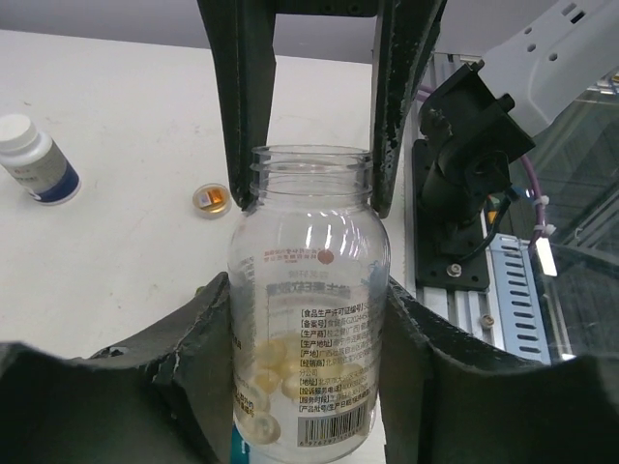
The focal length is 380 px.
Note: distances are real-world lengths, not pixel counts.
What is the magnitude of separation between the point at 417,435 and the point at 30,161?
0.419 metres

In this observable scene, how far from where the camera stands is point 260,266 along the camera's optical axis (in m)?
0.103

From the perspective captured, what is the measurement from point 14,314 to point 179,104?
1.013 ft

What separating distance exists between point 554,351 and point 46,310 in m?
0.456

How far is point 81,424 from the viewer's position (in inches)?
1.76

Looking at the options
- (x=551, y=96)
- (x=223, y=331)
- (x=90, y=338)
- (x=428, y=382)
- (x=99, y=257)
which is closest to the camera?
(x=428, y=382)

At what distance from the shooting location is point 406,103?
0.100m

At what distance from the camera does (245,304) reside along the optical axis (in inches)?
4.23

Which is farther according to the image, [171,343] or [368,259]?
[368,259]

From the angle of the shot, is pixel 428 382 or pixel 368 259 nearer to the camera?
pixel 428 382

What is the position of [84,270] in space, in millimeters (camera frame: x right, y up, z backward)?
(-217, -33, -362)

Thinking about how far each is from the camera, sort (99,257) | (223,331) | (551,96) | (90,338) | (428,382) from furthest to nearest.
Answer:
(99,257)
(90,338)
(551,96)
(223,331)
(428,382)

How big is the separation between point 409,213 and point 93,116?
415 mm

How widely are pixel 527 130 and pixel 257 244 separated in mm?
265

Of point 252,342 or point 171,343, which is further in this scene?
point 252,342

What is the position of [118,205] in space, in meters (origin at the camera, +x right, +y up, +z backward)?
(-0.207, 0.033, -0.407)

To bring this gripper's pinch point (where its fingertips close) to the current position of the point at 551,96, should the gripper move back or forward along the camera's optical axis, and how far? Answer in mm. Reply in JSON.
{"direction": "forward", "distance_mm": 119}

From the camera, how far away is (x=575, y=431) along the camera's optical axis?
0.113 ft

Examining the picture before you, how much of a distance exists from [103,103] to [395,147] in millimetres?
518

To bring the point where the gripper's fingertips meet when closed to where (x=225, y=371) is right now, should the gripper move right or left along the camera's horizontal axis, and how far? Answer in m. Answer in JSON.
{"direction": "left", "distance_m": 0.023}

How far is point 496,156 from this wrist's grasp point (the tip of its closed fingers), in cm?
22.2

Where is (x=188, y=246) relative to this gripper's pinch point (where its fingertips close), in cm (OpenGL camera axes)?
(-12.2, 0.8, -23.1)

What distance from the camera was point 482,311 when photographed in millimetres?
351

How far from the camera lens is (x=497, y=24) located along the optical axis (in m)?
0.542

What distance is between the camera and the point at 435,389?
6.2 centimetres

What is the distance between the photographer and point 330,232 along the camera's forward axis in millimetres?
101

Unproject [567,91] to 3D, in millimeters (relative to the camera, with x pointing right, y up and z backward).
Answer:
(184, 103, -268)
